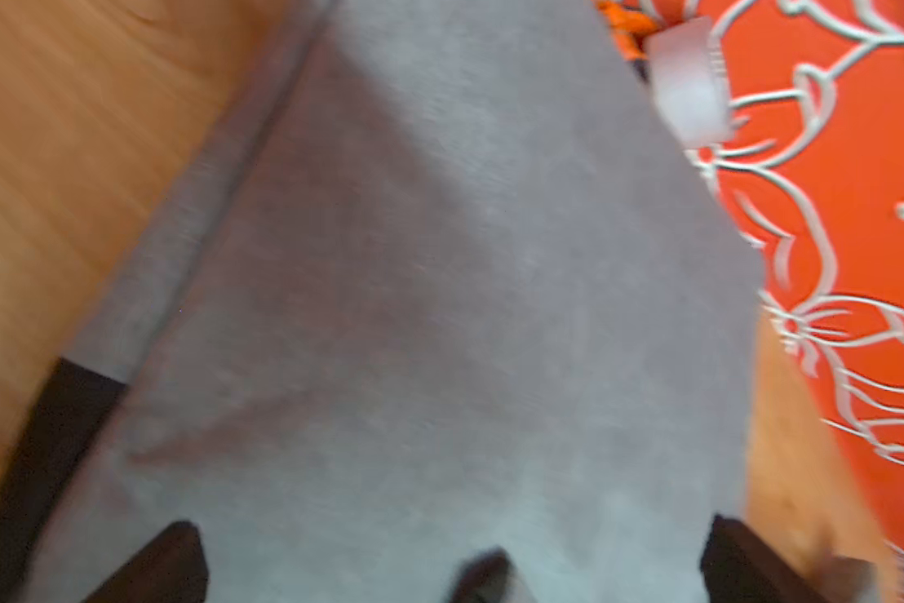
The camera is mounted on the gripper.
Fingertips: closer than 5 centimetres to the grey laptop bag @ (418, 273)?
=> No
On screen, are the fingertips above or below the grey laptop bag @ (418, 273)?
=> Below
